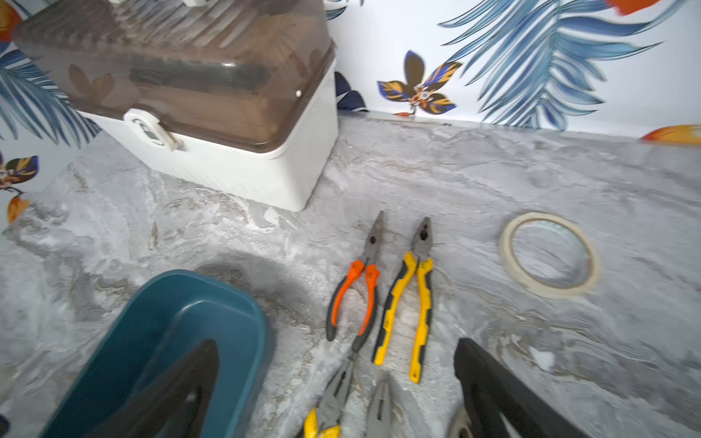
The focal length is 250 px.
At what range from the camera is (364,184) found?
15.17 inches

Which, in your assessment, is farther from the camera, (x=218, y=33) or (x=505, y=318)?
(x=505, y=318)

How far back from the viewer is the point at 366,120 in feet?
1.51

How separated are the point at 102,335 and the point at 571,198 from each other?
2.104 feet

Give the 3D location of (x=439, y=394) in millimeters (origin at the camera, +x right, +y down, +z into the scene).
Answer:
(101, 169, 247)

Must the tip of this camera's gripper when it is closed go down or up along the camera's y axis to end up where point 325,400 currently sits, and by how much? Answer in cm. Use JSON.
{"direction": "down", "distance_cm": 12.0}

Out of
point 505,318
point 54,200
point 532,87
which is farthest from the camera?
point 54,200

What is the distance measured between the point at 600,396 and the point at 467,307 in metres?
0.13

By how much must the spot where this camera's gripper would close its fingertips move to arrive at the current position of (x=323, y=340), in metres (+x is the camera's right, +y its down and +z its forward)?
(-0.019, 0.085, 0.187)

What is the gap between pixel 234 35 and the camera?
8.49 inches

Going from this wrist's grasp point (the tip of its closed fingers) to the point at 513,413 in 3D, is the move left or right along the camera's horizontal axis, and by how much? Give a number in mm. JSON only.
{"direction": "right", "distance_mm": 45}

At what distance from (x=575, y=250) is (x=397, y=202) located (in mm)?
223

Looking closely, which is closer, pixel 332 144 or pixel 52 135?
pixel 332 144

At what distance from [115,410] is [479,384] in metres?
0.36

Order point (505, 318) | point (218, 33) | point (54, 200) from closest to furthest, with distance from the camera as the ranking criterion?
point (218, 33), point (505, 318), point (54, 200)

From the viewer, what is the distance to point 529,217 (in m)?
0.31

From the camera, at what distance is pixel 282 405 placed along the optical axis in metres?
0.25

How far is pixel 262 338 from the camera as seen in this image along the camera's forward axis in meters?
0.23

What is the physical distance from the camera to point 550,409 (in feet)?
0.20

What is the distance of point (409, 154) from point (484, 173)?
4.57 inches

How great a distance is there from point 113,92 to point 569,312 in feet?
1.83

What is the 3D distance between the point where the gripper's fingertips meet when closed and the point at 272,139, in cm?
20.6

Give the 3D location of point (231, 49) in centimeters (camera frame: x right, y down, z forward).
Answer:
(-9.0, -12.8, 20.4)

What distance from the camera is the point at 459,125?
430 millimetres

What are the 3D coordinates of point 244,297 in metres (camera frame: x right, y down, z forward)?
(-0.096, 0.078, 0.247)

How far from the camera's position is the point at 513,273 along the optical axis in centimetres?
28.5
